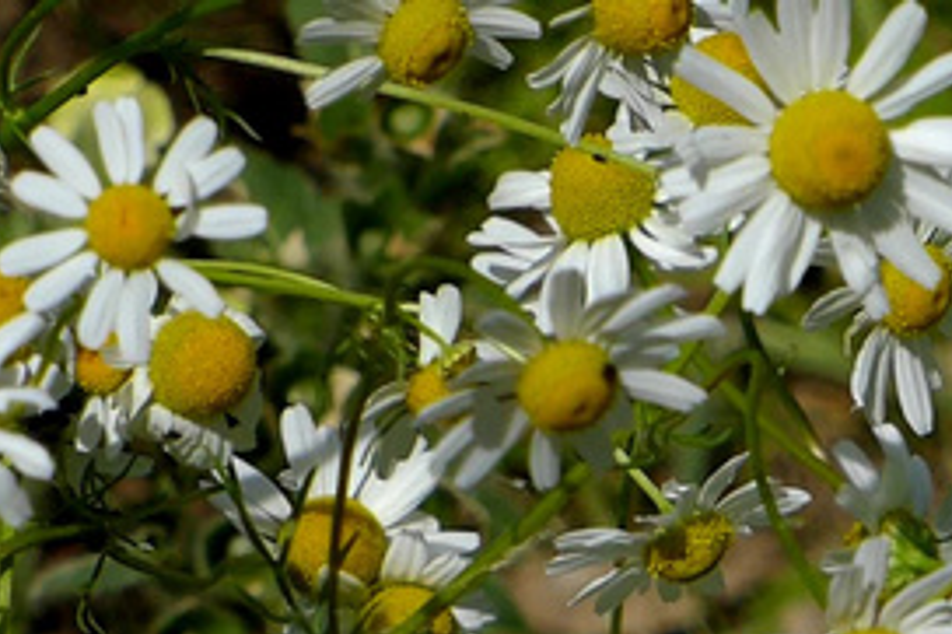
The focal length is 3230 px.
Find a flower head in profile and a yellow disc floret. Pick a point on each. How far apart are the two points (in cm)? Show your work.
Flower head in profile: at (568, 380), depth ≈ 22.6 cm
Yellow disc floret: at (831, 148), depth ≈ 23.2 cm
Difference across the image ≈ 2.5 cm
Depth difference = 23.2 - 22.6 = 0.6 cm
Distance = √(difference across the image² + depth difference²) = √(2.5² + 0.6²) = 2.6 cm
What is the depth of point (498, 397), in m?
0.231
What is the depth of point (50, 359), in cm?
24.0
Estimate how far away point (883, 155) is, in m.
0.234
